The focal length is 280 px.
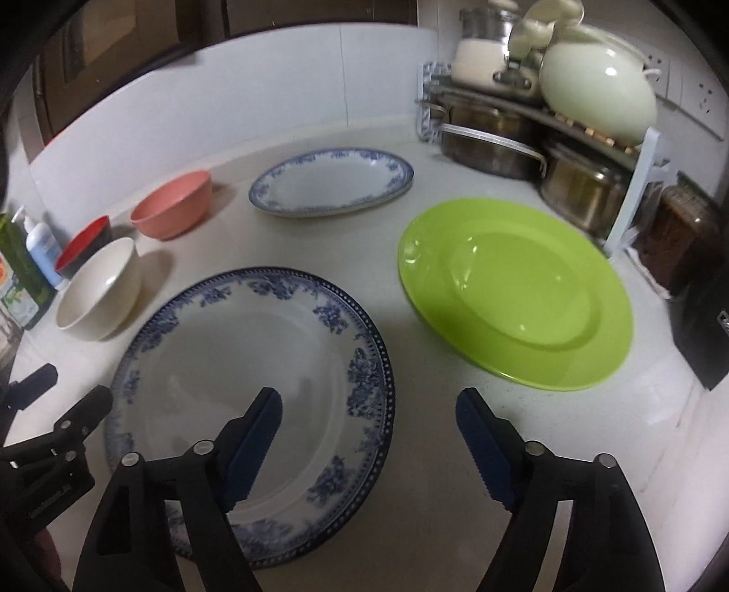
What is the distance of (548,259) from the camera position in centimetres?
21.8

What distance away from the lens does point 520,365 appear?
0.467 ft

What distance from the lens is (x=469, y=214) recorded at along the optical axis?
246 millimetres

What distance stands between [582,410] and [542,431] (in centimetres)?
3.6

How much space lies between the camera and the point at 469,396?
93 millimetres

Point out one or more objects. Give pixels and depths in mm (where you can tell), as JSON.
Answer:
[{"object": "pink bowl", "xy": [173, 205], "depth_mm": 240}, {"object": "large blue-patterned plate", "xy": [246, 364], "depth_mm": 168}, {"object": "red-and-black bowl", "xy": [84, 237]}, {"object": "white bowl", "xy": [100, 291]}, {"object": "dark jar", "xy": [684, 232]}, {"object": "green plate", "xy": [515, 291], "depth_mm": 196}]

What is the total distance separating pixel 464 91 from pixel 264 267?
1.137 feet

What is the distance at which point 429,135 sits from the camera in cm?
42.1

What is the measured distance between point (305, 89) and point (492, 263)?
0.37 metres

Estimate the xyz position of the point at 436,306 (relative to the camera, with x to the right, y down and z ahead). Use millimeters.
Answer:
(43, -4, 176)

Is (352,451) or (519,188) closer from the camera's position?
(352,451)

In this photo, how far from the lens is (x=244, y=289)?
0.657ft

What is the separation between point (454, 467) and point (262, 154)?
1.462ft

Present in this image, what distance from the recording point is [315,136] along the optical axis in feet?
1.22

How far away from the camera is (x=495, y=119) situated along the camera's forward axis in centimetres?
27.7

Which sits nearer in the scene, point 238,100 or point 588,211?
point 588,211

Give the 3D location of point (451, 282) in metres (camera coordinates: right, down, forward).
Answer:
(0.061, -0.022, 0.200)
